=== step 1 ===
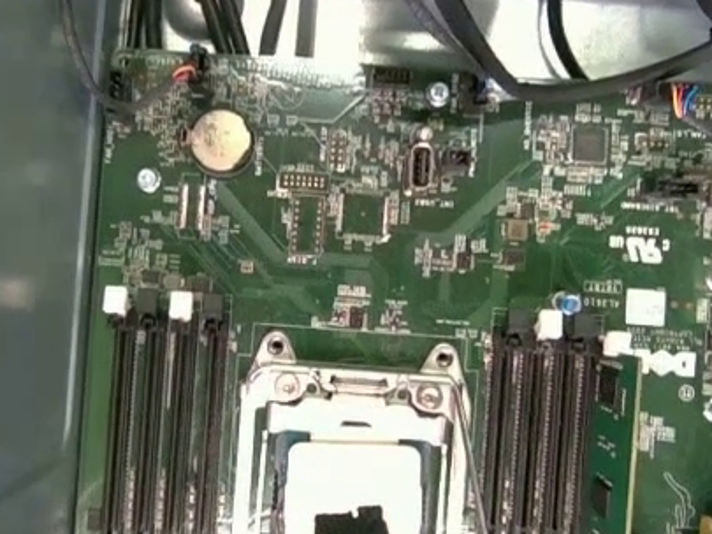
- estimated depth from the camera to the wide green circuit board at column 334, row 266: 23.2 cm.
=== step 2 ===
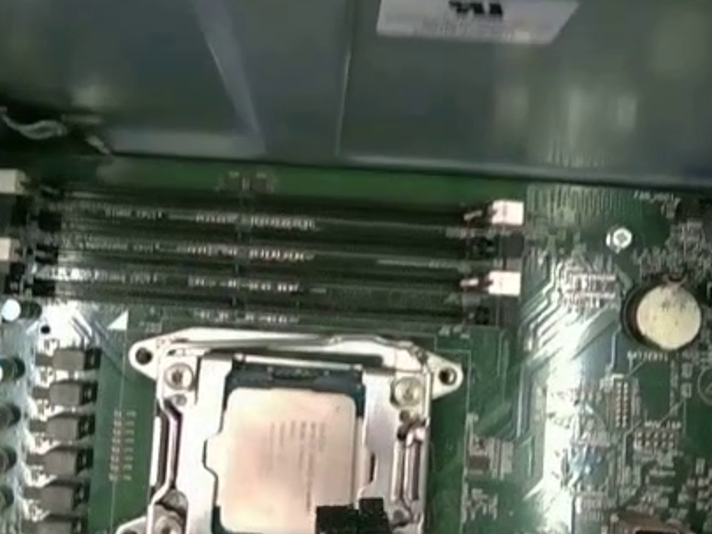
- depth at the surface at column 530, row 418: 21.9 cm.
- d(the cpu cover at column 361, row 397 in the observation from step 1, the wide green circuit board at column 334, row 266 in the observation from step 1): 4.4 cm.
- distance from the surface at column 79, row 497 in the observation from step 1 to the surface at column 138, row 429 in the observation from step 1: 3.0 cm.
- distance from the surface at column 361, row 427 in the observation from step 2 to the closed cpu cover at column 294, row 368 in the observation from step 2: 2.7 cm.
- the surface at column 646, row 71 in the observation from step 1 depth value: 22.9 cm.
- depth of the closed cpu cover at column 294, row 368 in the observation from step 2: 21.2 cm.
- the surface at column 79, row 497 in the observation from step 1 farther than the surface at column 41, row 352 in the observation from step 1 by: 3.1 cm.
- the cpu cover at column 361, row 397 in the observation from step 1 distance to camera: 22.6 cm.
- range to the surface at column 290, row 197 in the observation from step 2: 21.8 cm.
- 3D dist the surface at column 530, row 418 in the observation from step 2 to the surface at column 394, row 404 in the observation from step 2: 4.3 cm.
